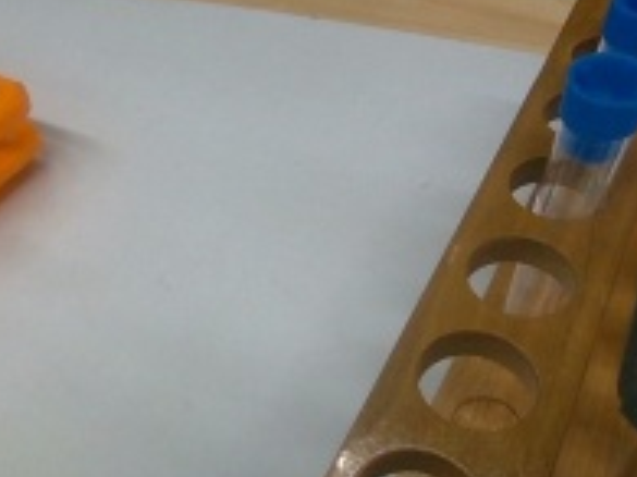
Between the spot at (233, 223) and the spot at (602, 63), the one closer to the camera is the spot at (602, 63).
The z-distance from the camera to the spot at (403, 240) is 28.9 cm.
Straight-line distance, the spot at (465, 364) to the spot at (419, 400): 9.1 cm.
The spot at (419, 400) has a depth from the camera of 14.3 cm.
